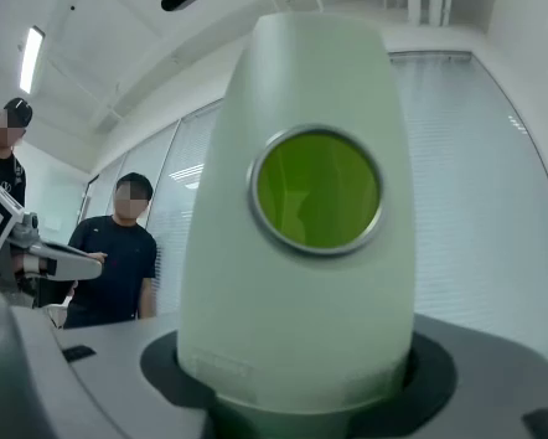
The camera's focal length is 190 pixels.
Check: the surface at (425,306) nearer than 20 centimetres to camera? (yes/no)
No
Which of these two is further from the camera: the surface at (456,272), the surface at (399,70)?
The surface at (399,70)
is the surface at (175,301) closer than 40 centimetres to the camera
(yes/no)
No
